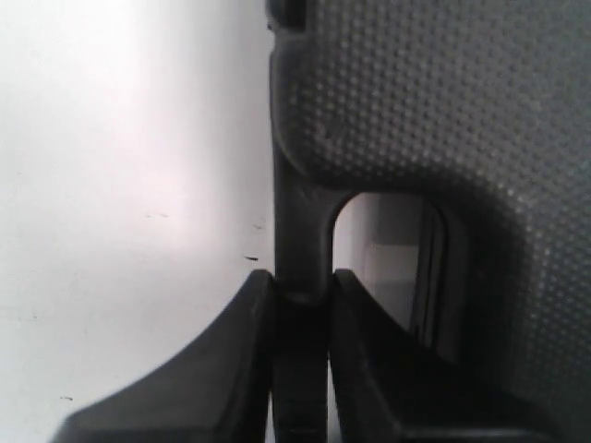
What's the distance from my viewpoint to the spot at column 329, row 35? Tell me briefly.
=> Depth: 2.9 inches.
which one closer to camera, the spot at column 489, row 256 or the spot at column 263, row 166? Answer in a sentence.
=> That's the spot at column 489, row 256.
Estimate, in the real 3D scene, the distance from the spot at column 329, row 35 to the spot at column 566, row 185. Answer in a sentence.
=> I get 1.8 inches.
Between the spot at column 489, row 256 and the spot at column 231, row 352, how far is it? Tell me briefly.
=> roughly 2.0 inches
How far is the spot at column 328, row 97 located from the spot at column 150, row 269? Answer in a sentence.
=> The distance is about 3.7 inches.
